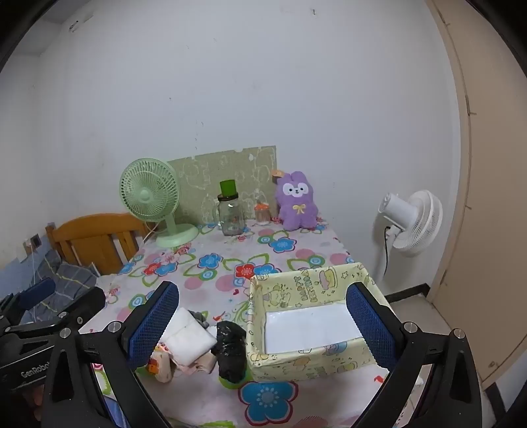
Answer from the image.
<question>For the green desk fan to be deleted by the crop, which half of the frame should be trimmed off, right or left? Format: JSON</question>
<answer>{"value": "left"}</answer>
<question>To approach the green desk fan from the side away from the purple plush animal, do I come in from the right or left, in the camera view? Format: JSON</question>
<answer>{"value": "left"}</answer>
